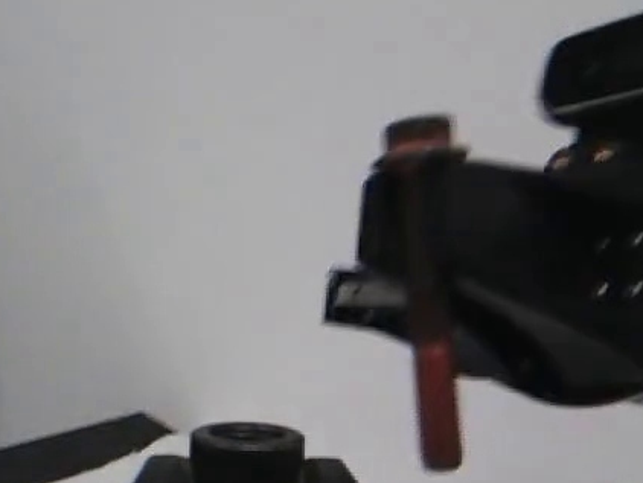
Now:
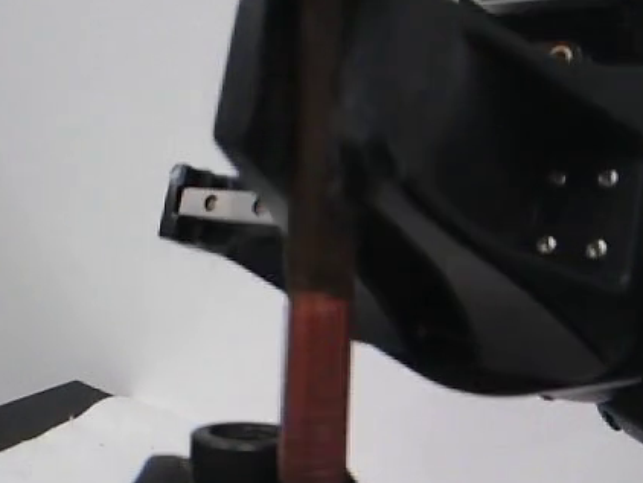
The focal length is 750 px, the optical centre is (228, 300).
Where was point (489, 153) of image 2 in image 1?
moved
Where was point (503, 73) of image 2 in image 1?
moved
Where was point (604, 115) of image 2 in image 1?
moved
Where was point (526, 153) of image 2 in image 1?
moved
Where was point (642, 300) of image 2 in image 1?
moved
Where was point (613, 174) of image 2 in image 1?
moved
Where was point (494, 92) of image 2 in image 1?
moved
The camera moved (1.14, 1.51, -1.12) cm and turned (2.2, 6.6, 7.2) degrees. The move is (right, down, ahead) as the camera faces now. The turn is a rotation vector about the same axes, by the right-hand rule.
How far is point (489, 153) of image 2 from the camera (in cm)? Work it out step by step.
In image 1: it moved, so can't triangulate
Depth ~ 11.2 cm
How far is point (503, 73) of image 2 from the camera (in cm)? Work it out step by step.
In image 1: it moved, so can't triangulate
Depth ~ 11.1 cm
